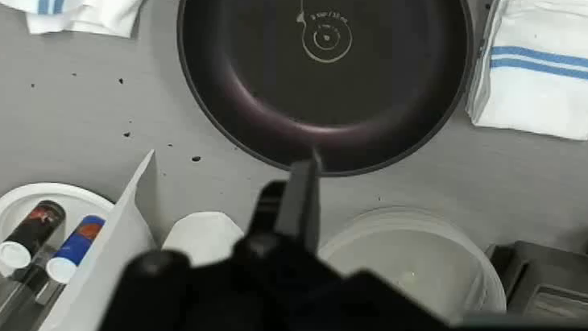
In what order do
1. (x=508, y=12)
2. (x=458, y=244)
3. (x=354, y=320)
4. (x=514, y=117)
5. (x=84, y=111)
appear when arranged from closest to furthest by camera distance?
(x=354, y=320), (x=508, y=12), (x=514, y=117), (x=458, y=244), (x=84, y=111)

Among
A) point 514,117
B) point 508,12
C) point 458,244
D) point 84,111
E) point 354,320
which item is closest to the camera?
point 354,320

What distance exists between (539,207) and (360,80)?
0.924 feet

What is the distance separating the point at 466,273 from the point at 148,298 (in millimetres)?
677

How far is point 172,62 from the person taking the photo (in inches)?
27.85

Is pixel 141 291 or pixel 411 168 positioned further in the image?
pixel 411 168

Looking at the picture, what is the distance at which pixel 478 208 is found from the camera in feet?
2.40

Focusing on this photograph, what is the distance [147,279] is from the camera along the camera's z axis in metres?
0.11

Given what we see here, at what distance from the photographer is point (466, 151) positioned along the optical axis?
27.33 inches

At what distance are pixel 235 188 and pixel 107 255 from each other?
180mm

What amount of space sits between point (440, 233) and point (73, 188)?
46.3 cm

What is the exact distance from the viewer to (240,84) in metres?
0.68

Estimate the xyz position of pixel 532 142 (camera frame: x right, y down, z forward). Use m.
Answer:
(0.283, -0.027, 0.673)

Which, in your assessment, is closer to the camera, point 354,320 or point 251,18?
point 354,320

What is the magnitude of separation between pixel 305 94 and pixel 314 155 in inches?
2.82

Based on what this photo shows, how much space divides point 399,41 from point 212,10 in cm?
20.4

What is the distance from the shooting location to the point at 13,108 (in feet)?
2.55

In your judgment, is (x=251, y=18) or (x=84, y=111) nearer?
(x=251, y=18)

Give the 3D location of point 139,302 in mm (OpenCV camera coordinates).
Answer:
(-25, 22, 103)

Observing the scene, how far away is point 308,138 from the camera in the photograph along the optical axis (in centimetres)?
69.5

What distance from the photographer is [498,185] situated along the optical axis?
711 mm

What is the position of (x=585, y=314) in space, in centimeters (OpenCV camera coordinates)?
(33.1, 17.0, 65.1)

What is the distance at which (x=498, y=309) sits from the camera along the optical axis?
711 mm
